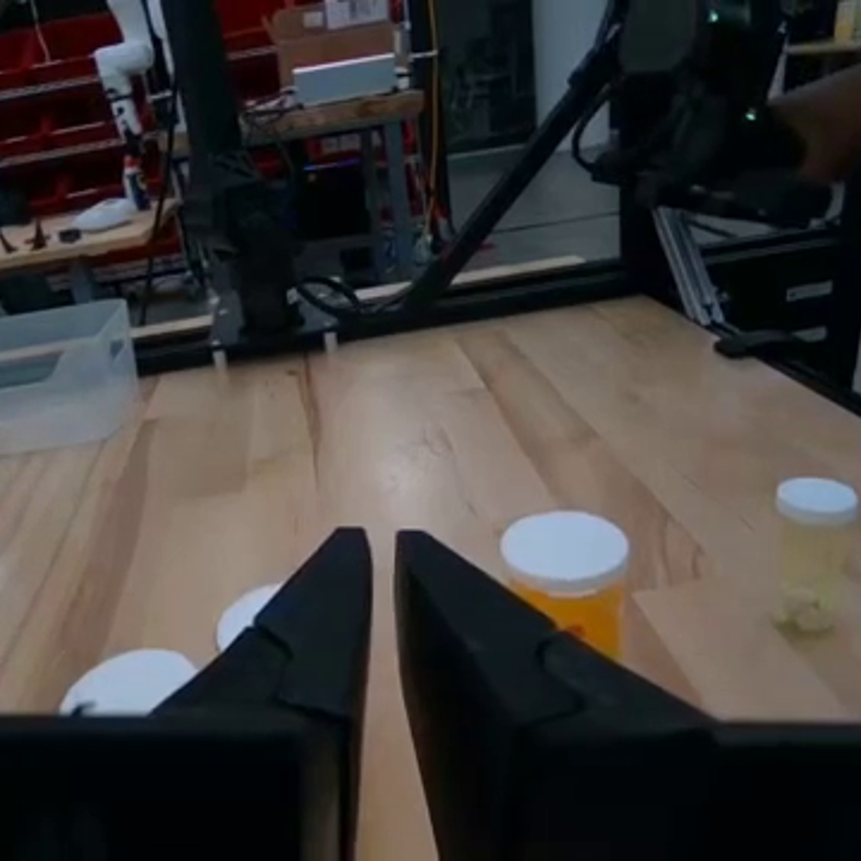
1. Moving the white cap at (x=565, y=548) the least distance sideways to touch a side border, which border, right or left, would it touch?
right
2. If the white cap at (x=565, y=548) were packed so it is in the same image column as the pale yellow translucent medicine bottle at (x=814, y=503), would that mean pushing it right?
yes
